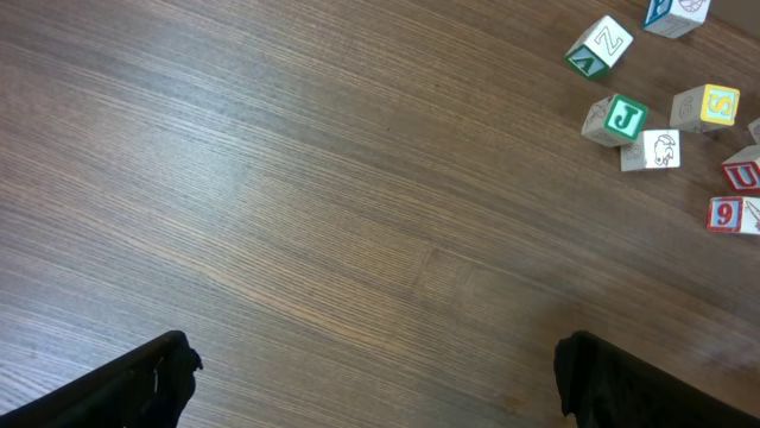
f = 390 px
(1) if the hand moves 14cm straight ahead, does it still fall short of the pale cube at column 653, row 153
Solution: yes
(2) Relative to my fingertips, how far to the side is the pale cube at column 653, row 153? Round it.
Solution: Should be 22cm right.
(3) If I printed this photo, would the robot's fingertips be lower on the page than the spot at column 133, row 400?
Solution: No.
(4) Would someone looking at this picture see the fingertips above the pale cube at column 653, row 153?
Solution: No.
